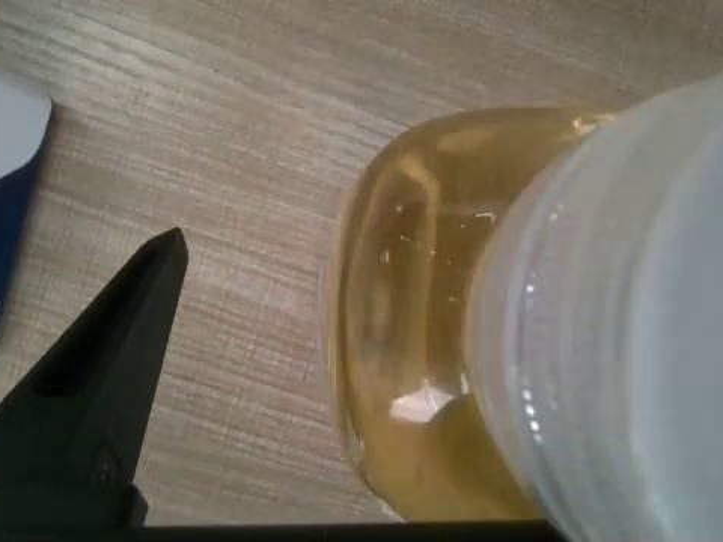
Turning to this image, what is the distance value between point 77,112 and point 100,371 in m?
0.158

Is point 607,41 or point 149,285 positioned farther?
point 607,41

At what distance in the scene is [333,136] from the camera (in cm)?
20.5

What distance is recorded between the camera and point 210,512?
0.659ft

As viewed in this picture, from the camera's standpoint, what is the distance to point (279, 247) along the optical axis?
0.667 feet

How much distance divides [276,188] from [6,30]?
125 millimetres

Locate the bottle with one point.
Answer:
[463, 375]

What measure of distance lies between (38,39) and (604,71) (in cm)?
24.0

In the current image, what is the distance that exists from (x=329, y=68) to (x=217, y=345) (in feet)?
0.409

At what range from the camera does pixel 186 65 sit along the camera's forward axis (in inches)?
7.83

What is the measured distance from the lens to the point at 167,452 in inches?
7.80

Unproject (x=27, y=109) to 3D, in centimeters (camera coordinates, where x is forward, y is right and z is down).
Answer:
(16.7, -11.8, -5.7)

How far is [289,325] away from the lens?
0.670ft

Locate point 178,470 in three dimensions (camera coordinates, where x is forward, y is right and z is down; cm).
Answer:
(19.9, -7.6, 8.3)

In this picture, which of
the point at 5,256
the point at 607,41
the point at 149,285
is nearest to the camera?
the point at 149,285

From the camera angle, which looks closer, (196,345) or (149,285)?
(149,285)

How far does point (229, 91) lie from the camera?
7.91 inches

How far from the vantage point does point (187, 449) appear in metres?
0.199
